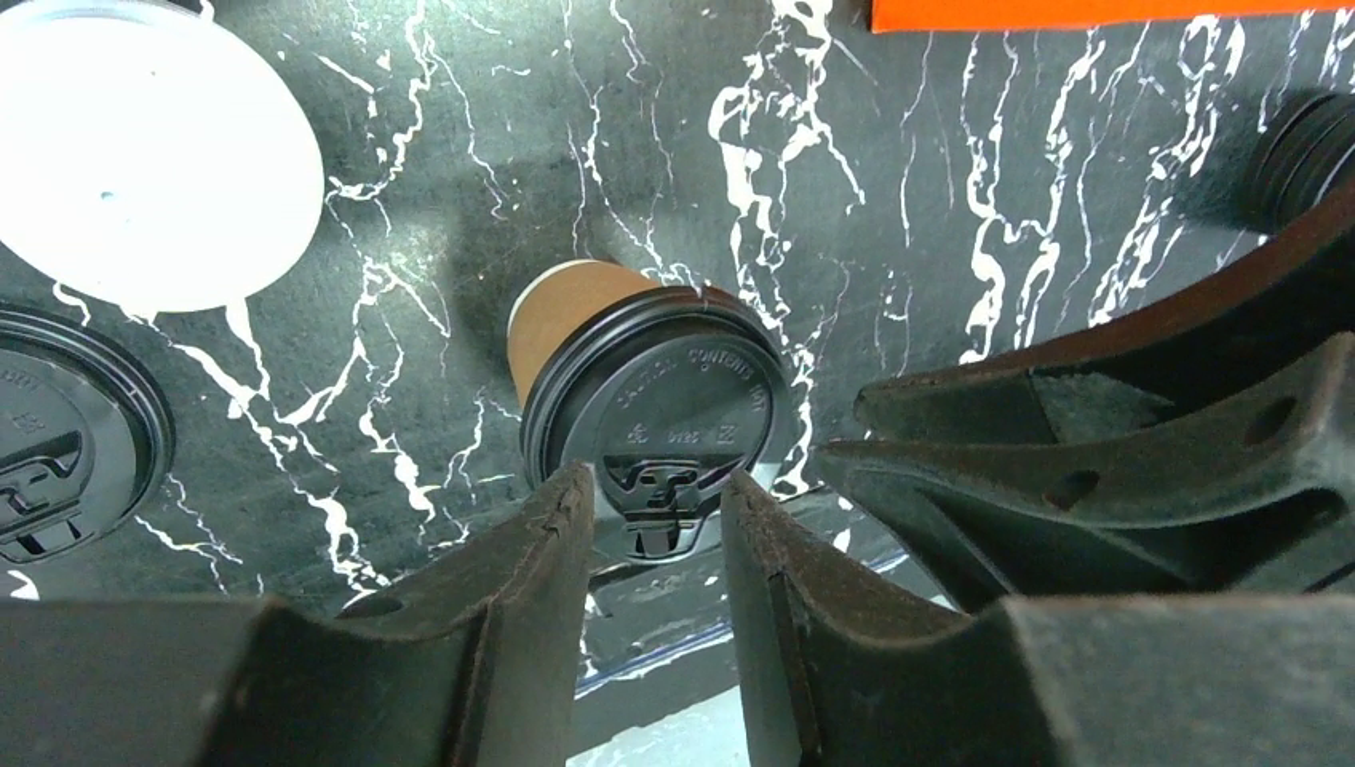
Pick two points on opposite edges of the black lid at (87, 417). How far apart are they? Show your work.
True span ≈ 7.0 cm
Edge pixels: (87, 329), (87, 540)
Span in pixels = 540 − 329 = 211 px
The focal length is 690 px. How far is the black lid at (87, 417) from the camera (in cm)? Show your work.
Distance = focal length × true span ÷ span in pixels = 690 × 7.0 ÷ 211 = 22.9 cm
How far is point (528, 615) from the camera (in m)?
0.08
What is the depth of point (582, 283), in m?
0.24
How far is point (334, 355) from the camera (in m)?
0.25
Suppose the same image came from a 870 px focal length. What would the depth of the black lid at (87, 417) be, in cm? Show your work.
Distance = focal length × true span ÷ span in pixels = 870 × 7.0 ÷ 211 = 28.9 cm
